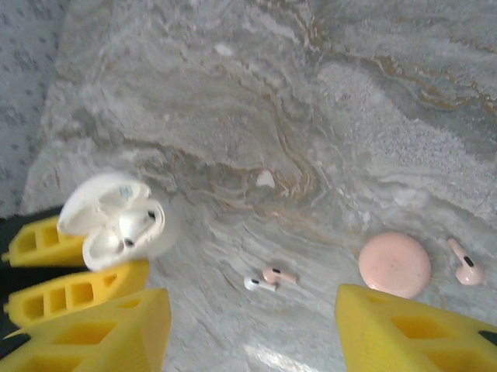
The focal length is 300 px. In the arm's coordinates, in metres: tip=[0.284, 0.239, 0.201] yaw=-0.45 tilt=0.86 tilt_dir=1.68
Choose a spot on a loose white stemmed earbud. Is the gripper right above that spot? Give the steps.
Loose white stemmed earbud: pixel (255, 284)
Where the gripper would land: (366, 277)
Offset right in the image ≈ -0.102 m
Offset up in the image ≈ -0.007 m
Image right, in the arm's axes = (cos(yaw), sin(yaw)) = (cos(-0.45), sin(-0.45)) = (0.900, -0.435)
Image up, in the arm's axes = (-sin(yaw), cos(yaw)) = (0.435, 0.900)
Move = offset right × image right + offset up × image up = -0.102 × (0.900, -0.435) + (-0.007) × (0.435, 0.900) = (-0.095, 0.038) m
New position = tip + move = (0.284, 0.239) + (-0.095, 0.038) = (0.189, 0.277) m
Length of the move = √((-0.095)² + 0.038²) = 0.102 m
Lined up (within 0.02 m)? 0.102 ≥ 0.02, so no
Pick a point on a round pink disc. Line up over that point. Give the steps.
Round pink disc: pixel (394, 263)
Where the gripper would land: (366, 277)
Offset right in the image ≈ 0.021 m
Offset up in the image ≈ 0.010 m
Image right, in the arm's axes = (cos(yaw), sin(yaw)) = (cos(-0.45), sin(-0.45)) = (0.900, -0.435)
Image up, in the arm's axes = (-sin(yaw), cos(yaw)) = (0.435, 0.900)
Move = offset right × image right + offset up × image up = 0.021 × (0.900, -0.435) + 0.010 × (0.435, 0.900) = (0.023, 0.000) m
New position = tip + move = (0.284, 0.239) + (0.023, 0.000) = (0.307, 0.239) m
Length of the move = √(0.023² + 0.000²) = 0.023 m
Lined up before moving (within 0.02 m)? 0.023 ≥ 0.02, so no
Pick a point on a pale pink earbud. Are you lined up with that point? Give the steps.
Pale pink earbud: pixel (278, 274)
Where the gripper would land: (366, 277)
Offset right in the image ≈ -0.078 m
Offset up in the image ≈ 0.002 m
Image right, in the arm's axes = (cos(yaw), sin(yaw)) = (cos(-0.45), sin(-0.45)) = (0.900, -0.435)
Image up, in the arm's axes = (-sin(yaw), cos(yaw)) = (0.435, 0.900)
Move = offset right × image right + offset up × image up = -0.078 × (0.900, -0.435) + 0.002 × (0.435, 0.900) = (-0.069, 0.036) m
New position = tip + move = (0.284, 0.239) + (-0.069, 0.036) = (0.215, 0.275) m
Length of the move = √((-0.069)² + 0.036²) = 0.078 m
Lined up (within 0.02 m)? 0.078 ≥ 0.02, so no
